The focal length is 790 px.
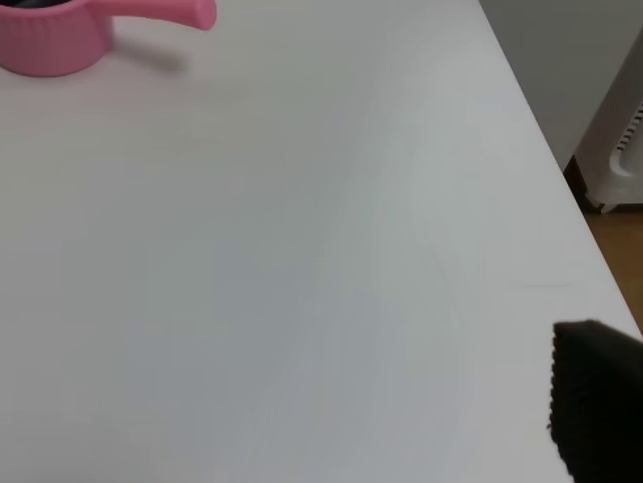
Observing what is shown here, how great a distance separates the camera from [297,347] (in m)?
0.424

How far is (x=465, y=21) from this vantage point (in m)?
0.603

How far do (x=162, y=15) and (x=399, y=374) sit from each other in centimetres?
27.9

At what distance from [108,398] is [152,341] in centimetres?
3.7

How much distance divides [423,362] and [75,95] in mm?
297

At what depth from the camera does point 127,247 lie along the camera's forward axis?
45.9cm

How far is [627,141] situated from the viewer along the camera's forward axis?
1309 millimetres

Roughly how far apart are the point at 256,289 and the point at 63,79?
0.221m

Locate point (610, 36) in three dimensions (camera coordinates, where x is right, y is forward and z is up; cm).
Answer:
(38.7, 106.7, 27.5)

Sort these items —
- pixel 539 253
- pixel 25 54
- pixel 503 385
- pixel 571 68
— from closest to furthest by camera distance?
pixel 503 385 < pixel 539 253 < pixel 25 54 < pixel 571 68

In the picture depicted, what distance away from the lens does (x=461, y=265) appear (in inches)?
18.17

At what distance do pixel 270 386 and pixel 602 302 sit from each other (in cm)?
19.3

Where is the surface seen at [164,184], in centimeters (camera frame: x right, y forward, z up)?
(-9.8, 48.9, 3.5)

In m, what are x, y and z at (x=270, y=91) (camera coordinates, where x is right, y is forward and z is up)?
(-0.035, 0.546, 0.104)

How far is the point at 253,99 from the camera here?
54.1 cm

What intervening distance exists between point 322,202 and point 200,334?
0.379ft

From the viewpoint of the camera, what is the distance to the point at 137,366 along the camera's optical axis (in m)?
0.412

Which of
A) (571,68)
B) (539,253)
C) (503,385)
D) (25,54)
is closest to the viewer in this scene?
(503,385)

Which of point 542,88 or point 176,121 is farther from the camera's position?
point 542,88

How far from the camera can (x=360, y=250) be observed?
46.5 centimetres

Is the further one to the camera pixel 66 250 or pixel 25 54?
pixel 25 54

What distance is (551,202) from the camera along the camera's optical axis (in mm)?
494

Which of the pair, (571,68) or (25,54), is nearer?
(25,54)
